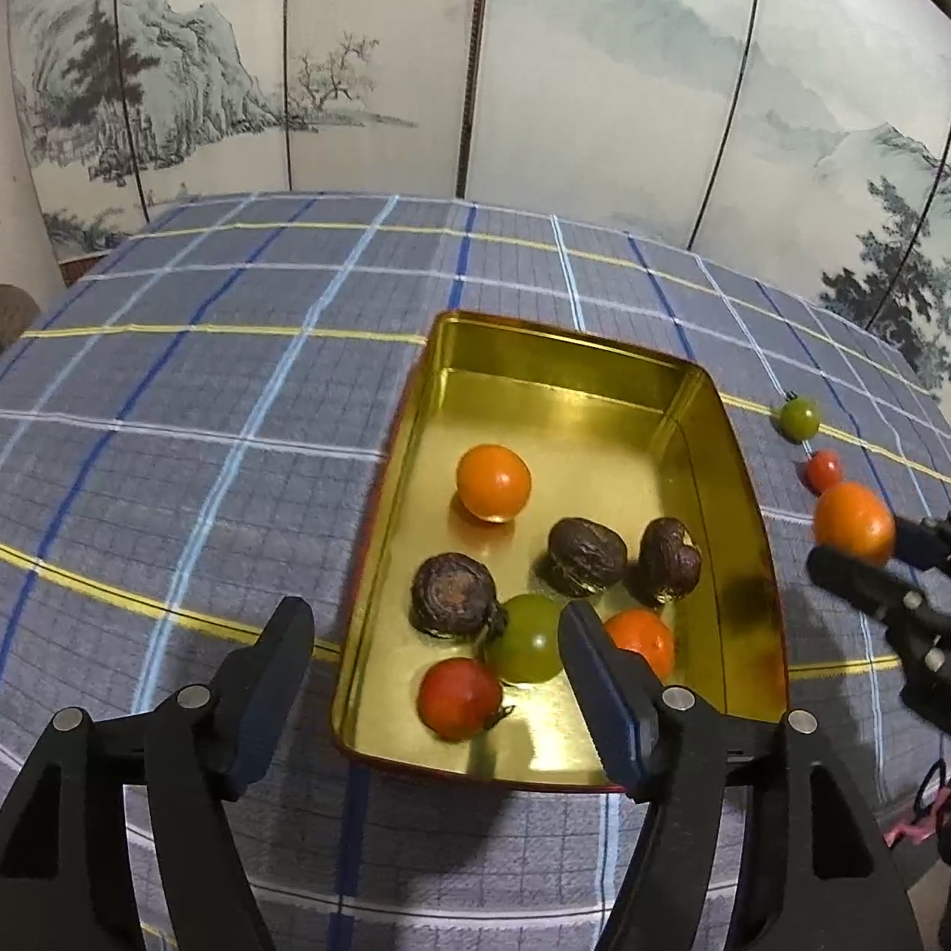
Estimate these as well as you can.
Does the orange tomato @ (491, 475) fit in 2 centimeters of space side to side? Nope.
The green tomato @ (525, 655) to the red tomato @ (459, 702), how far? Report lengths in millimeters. 30
